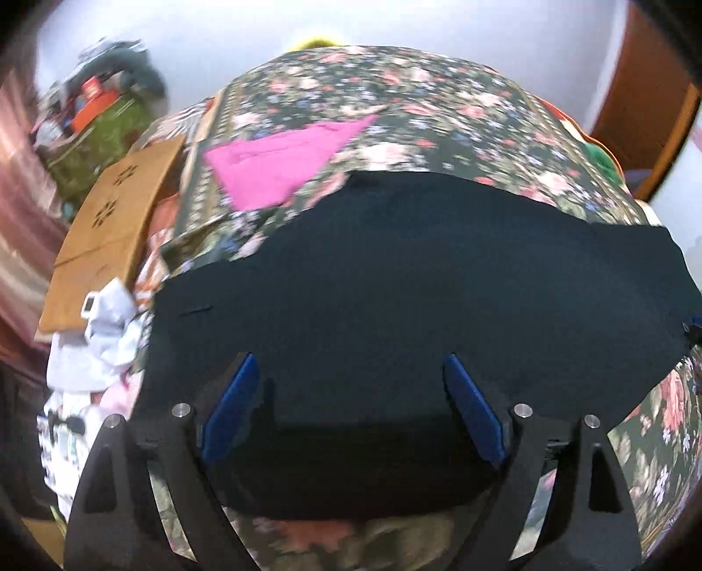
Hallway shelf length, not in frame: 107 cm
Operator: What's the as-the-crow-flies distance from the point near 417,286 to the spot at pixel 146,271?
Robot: about 43.3 cm
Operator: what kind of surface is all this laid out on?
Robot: Floral-patterned fabric, like a bedspread
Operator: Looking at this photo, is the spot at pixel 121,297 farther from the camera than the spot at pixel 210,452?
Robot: yes
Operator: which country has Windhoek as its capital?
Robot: Namibia
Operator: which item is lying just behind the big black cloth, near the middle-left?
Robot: A pink piece of cloth
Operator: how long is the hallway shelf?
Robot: The hallway shelf is 107 cm long.
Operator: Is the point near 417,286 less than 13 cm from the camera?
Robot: no
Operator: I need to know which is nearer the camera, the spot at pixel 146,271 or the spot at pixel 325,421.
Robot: the spot at pixel 325,421
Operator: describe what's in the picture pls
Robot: A two-armed gripper with blue pads is in front of a large black cloth spread over a floral cover, with a pink cloth behind it and a cardboard box and assorted items to the left.
